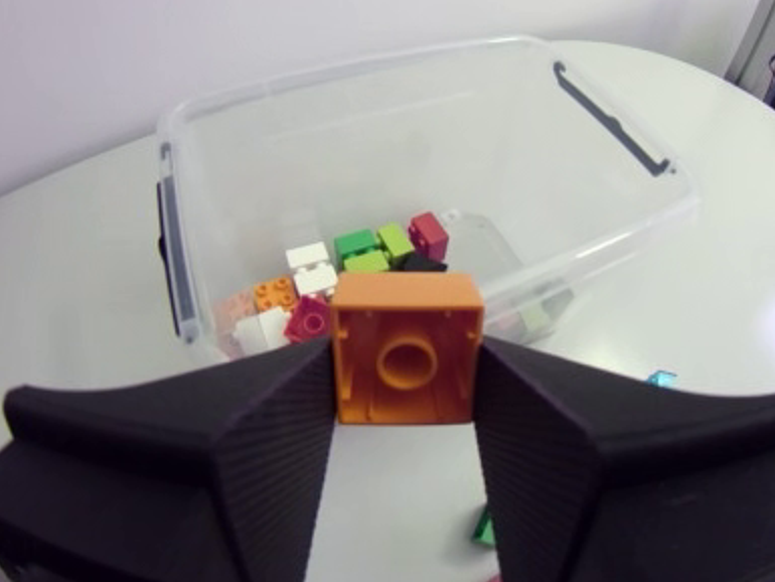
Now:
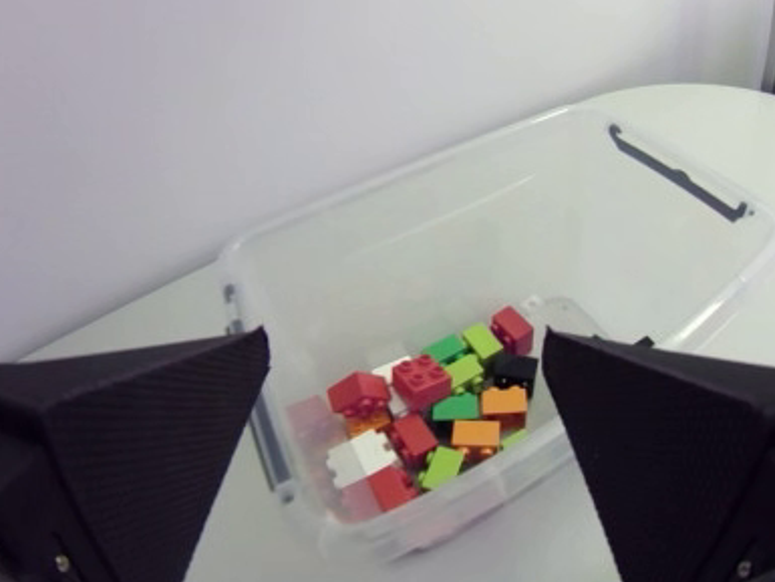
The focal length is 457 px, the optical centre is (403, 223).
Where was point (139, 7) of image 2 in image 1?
out of view
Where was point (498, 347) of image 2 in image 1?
[410, 248]
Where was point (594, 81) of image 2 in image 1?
[559, 26]
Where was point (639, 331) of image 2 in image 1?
[545, 254]
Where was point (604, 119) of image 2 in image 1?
[552, 55]
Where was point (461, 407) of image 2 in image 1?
hidden
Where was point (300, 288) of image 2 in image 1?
[232, 159]
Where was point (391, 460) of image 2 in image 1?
[293, 340]
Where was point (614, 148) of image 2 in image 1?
[556, 83]
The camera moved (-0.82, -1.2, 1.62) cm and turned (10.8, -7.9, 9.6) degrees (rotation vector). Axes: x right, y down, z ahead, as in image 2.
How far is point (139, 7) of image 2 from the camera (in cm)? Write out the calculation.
Same point in image 1: out of view, so can't triangulate
Estimated depth ~ 35.1 cm
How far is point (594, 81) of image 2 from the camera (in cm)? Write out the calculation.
Same point in image 1: (559, 26)
Lens distortion: too large to triangulate
Estimated depth ~ 72.1 cm
